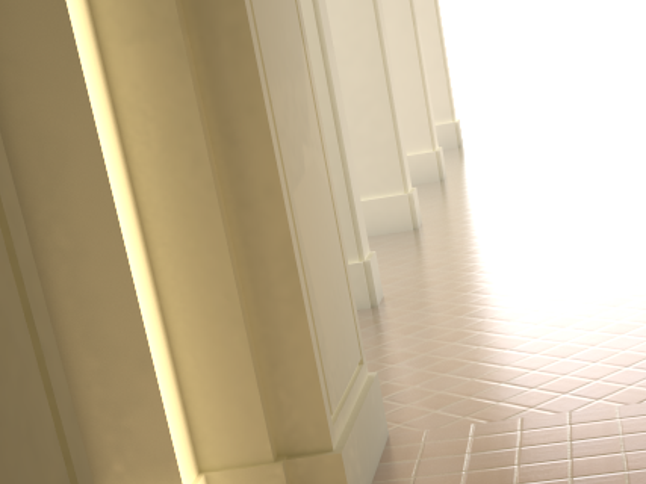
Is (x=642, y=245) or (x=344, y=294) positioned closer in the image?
(x=344, y=294)

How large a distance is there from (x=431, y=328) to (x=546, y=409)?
2.70 meters

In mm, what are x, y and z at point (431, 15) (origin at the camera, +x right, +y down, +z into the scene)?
(1830, -3674, 22885)

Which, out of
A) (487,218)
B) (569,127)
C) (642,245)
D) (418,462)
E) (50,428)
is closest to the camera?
(50,428)

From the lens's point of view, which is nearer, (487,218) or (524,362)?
(524,362)

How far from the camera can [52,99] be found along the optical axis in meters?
6.34

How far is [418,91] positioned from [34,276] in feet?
52.6

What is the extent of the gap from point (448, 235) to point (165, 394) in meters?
8.72

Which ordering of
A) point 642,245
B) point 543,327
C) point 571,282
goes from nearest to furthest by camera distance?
1. point 543,327
2. point 571,282
3. point 642,245

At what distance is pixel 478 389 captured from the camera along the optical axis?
895 centimetres

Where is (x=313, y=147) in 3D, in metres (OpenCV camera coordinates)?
(-0.04, -0.51, 7.62)

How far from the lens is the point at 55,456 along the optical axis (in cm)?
350

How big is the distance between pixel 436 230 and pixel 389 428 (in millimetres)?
7168

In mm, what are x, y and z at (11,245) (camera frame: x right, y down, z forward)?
(-792, 18, 3501)

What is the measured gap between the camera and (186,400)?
684 centimetres

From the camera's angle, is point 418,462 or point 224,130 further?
point 418,462

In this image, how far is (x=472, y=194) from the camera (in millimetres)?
17661

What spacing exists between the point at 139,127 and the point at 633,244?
7.24m

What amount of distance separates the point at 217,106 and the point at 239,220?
55cm

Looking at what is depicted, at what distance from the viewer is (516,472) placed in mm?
7234

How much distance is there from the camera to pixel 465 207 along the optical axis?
16668 mm

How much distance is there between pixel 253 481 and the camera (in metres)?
6.84

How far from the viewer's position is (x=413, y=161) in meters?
19.5
